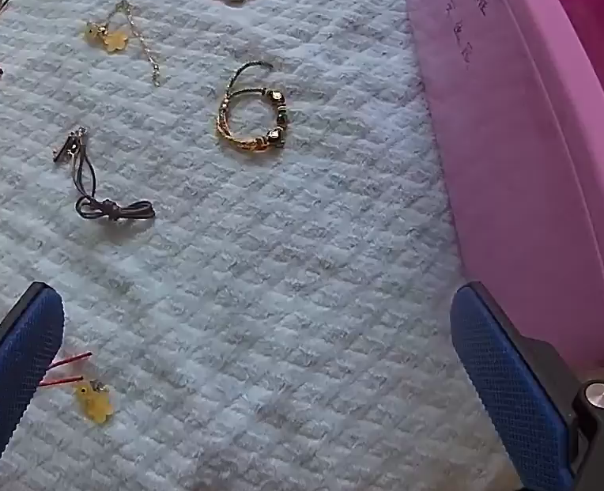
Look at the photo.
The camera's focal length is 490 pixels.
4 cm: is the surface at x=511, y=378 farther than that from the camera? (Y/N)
Y.
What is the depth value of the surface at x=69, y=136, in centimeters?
31.9 cm.
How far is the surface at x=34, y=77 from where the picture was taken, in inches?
13.1 in.
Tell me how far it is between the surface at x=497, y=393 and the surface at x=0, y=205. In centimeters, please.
33.6 cm.
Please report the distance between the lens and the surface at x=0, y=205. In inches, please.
11.9 in.
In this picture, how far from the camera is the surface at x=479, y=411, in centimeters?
27.2 cm.
